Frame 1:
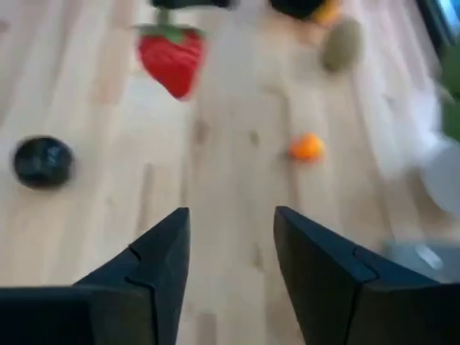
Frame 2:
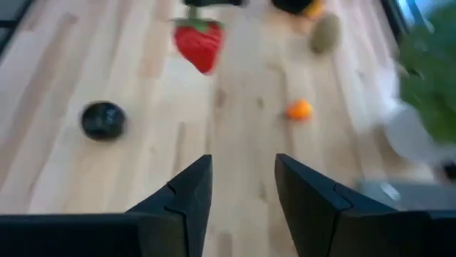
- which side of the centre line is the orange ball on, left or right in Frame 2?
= right
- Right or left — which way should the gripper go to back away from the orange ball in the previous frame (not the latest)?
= left
